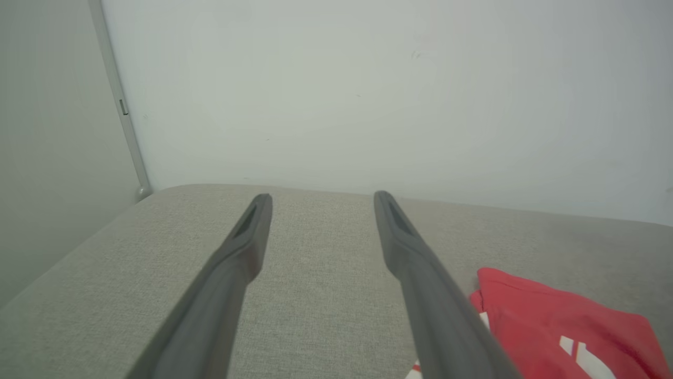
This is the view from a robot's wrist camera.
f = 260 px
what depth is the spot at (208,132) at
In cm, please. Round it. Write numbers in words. sixty-three centimetres
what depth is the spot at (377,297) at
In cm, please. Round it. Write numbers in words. twenty-seven centimetres
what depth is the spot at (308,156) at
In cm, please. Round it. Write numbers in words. sixty-three centimetres
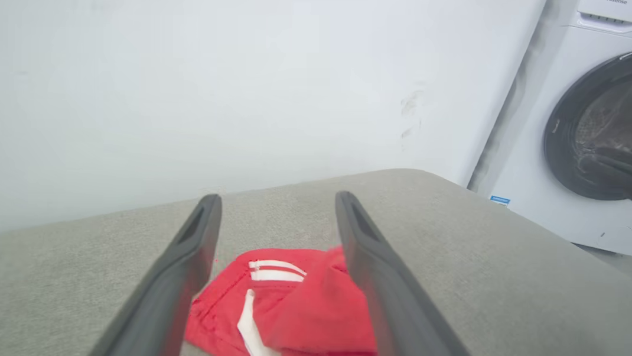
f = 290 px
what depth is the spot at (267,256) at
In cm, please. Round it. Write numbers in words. twenty-nine centimetres
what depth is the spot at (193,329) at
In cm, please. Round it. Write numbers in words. twenty-two centimetres
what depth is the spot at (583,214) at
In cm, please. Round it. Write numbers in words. one hundred fifteen centimetres
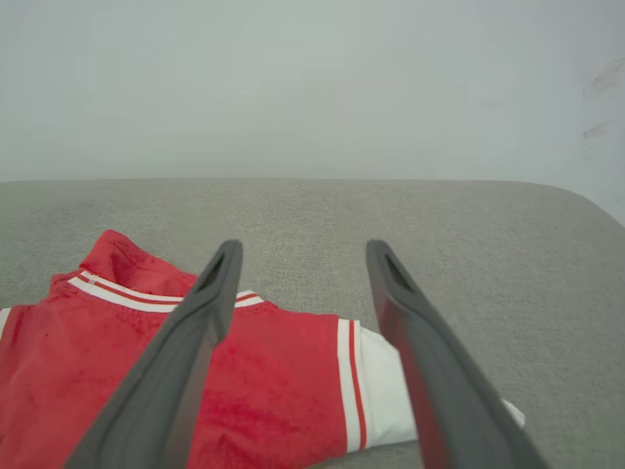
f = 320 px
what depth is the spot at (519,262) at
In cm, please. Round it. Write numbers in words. thirty-two centimetres
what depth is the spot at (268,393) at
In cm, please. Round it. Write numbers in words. twenty centimetres
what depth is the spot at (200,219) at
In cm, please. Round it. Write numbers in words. thirty-eight centimetres
